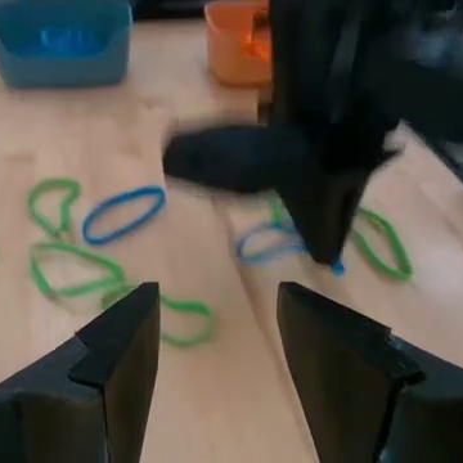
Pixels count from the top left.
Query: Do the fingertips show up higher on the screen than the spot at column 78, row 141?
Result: No.
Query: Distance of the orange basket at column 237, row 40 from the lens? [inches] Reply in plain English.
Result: The orange basket at column 237, row 40 sits 16.8 inches from the camera.
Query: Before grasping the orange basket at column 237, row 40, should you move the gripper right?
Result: Yes.
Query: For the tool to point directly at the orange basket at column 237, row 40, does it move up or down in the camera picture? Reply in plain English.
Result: To be aimed dead at the orange basket at column 237, row 40, I should move in my camera view up.
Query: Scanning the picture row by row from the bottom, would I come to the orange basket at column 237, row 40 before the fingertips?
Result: No.
